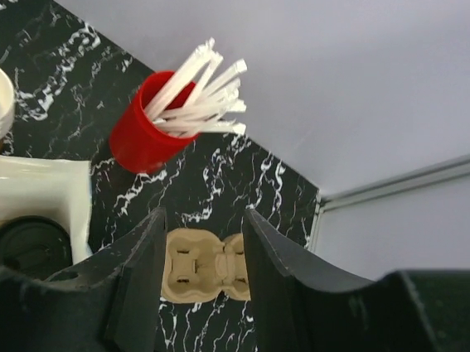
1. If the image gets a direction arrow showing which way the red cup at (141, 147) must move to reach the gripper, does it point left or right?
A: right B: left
A
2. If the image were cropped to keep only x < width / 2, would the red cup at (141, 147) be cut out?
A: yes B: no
B
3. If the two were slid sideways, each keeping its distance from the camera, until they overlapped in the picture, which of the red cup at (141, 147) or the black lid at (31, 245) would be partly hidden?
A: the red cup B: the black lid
A
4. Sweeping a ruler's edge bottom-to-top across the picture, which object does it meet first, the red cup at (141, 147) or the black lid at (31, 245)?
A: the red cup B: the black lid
B
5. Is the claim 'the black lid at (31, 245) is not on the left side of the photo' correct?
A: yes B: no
B
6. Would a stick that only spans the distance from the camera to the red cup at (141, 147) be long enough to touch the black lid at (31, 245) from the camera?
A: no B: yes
B
